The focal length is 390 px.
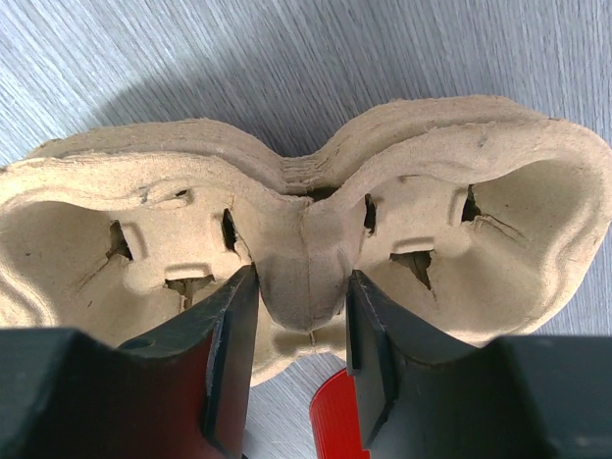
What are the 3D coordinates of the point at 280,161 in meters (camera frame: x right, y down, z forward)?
(-0.009, -0.024, 0.135)

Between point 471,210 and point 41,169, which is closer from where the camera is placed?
point 41,169

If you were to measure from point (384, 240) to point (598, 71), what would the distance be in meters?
0.15

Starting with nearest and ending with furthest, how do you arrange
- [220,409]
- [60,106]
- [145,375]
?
[145,375]
[220,409]
[60,106]

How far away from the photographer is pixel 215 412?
0.250 ft

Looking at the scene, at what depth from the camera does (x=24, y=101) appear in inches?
6.24

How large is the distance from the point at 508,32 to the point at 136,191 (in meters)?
0.18

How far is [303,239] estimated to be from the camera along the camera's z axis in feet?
0.39

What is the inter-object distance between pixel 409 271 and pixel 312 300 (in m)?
0.06

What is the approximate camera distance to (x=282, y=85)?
172 millimetres

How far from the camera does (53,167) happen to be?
0.10 m

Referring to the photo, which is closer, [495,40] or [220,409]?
[220,409]

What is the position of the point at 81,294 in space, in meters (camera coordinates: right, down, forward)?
(-0.084, 0.024, 0.143)

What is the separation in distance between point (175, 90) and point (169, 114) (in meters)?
0.01

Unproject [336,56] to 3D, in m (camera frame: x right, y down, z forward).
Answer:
(0.014, -0.077, 0.169)

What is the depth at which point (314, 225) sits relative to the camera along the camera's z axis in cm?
11.6

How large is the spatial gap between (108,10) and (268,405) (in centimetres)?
26.0

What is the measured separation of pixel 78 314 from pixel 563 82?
0.25 meters

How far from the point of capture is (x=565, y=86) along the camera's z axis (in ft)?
0.64

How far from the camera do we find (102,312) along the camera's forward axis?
15.1 cm

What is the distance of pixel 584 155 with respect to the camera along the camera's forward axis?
0.377ft

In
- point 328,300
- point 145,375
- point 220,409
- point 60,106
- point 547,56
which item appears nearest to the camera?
point 145,375

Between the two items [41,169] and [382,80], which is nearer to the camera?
[41,169]
